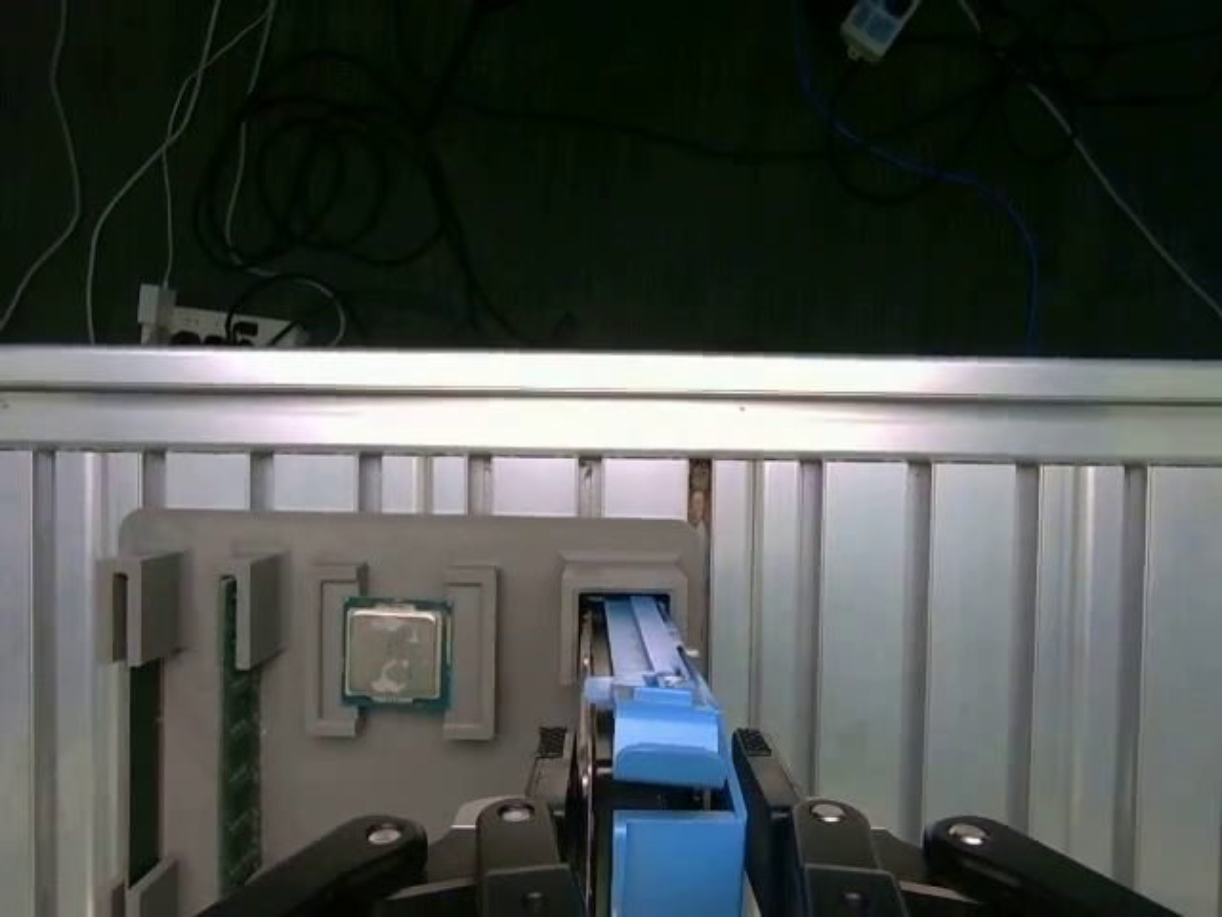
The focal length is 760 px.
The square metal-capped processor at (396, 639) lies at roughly 0.252 m from the camera.
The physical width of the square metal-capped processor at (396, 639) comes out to 0.035 m.
